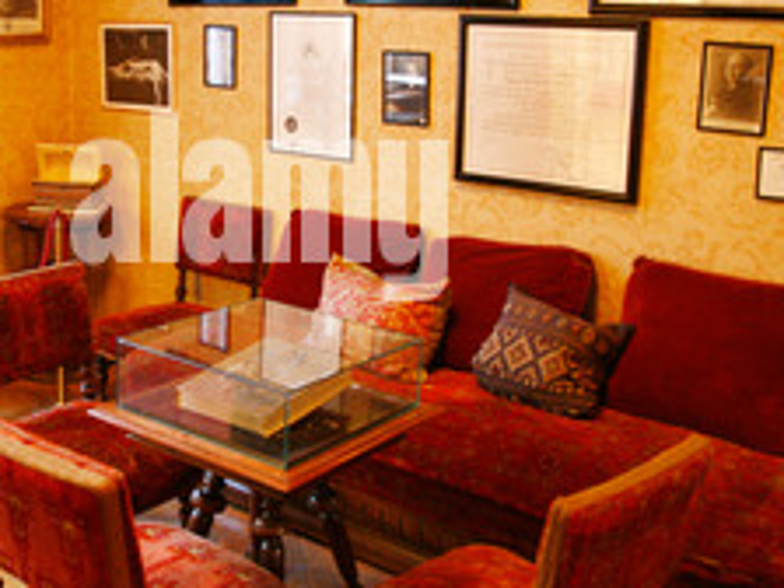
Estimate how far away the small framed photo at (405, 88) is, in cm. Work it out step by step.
Opposite edges: (406, 50), (405, 127)
True size ≈ 31.4 cm
Apparent size = √((406 − 405)² + (127 − 50)²) = 77 px
Focal length ≈ 1120 px
Depth = focal length × true size ÷ apparent size = 1120 × 31.4 ÷ 77 = 456.7 cm
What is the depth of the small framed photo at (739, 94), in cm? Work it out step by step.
Opposite edges: (735, 43), (735, 135)
True size ≈ 30.4 cm
Apparent size = 135 − 43 = 92 px
Depth = focal length × true size ÷ apparent size = 1120 × 30.4 ÷ 92 = 370.1 cm
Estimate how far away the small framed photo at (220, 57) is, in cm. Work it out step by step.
Opposite edges: (220, 24), (220, 89)
True size ≈ 30.8 cm
Apparent size = 89 − 24 = 65 px
Depth = focal length × true size ÷ apparent size = 1120 × 30.8 ÷ 65 = 530.7 cm
